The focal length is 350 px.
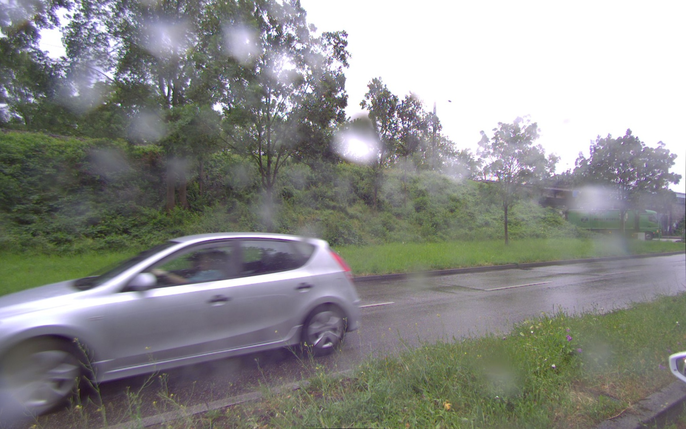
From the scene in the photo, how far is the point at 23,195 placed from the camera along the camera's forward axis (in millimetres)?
15337

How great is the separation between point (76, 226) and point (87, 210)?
3.84 feet

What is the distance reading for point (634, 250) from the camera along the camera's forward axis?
20.5 meters

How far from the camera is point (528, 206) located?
3389 cm

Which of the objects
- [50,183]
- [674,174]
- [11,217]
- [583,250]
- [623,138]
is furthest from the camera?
[623,138]

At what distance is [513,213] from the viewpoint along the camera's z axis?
102 feet

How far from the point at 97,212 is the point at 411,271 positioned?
13.0m

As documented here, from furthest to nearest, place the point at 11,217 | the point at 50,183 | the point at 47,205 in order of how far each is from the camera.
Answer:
the point at 50,183 → the point at 47,205 → the point at 11,217

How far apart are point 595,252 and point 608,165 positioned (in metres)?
14.4

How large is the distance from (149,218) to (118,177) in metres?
4.11

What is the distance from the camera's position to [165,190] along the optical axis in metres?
17.2

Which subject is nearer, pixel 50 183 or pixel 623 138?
pixel 50 183

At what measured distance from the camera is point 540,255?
53.1 feet

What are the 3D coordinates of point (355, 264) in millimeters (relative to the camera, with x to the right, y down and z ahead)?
(131, 599, 4602)

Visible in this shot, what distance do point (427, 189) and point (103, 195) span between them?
22.9m

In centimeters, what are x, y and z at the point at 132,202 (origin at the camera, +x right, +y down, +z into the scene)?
(-950, -61, 1563)

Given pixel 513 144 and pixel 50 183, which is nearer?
pixel 50 183

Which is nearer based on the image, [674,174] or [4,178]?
[4,178]

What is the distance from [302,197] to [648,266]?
16710 mm

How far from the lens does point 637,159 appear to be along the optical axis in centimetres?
2616

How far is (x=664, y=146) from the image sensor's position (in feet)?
84.8

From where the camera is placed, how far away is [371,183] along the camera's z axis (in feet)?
78.8

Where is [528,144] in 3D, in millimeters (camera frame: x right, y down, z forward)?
(10621, -4043, 20477)
